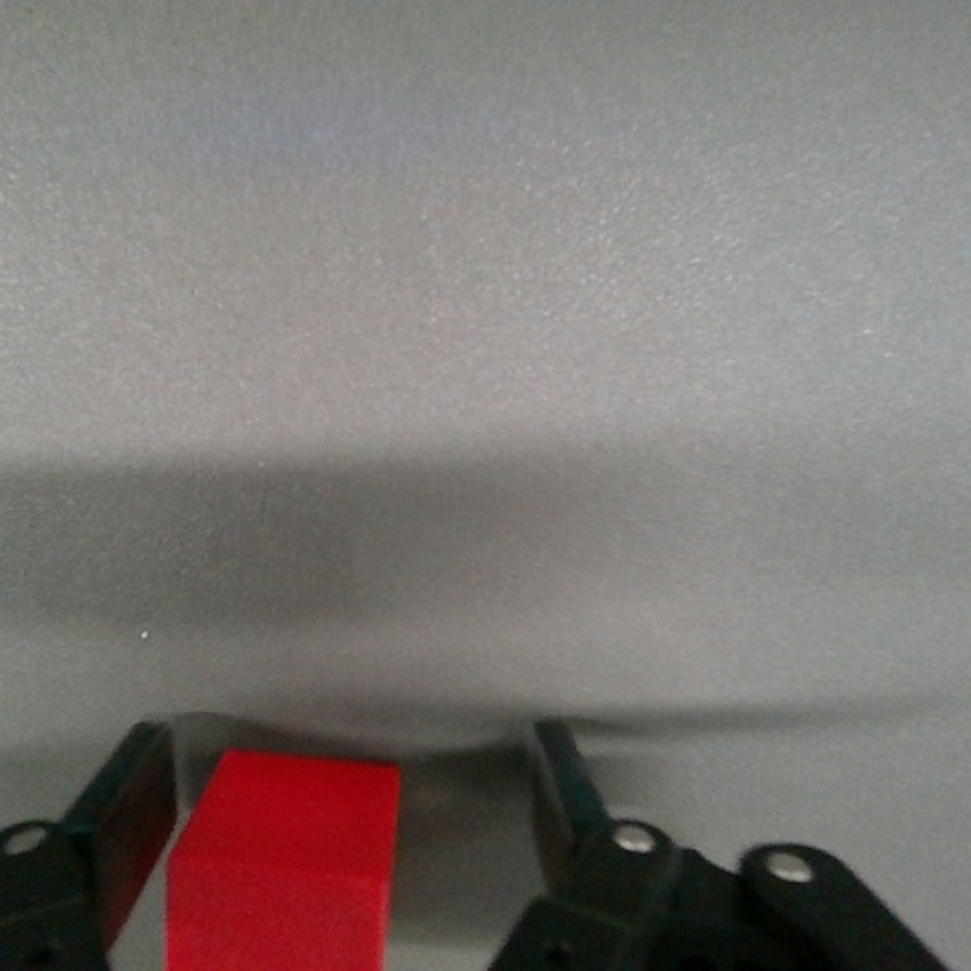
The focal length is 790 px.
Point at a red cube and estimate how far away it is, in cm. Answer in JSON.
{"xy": [284, 854], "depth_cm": 12.2}
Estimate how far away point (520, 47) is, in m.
0.132
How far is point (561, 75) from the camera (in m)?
0.133
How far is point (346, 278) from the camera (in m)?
0.140
